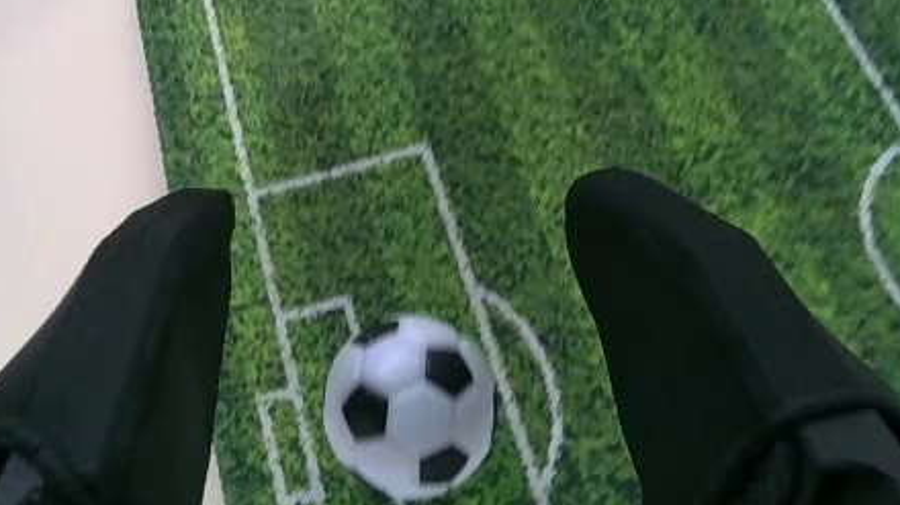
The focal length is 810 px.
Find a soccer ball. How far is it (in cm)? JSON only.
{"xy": [408, 405], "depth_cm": 11.2}
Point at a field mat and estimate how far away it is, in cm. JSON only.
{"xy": [647, 23], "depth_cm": 15.3}
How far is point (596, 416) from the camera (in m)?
0.12
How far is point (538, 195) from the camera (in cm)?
14.1
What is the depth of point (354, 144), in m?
0.15
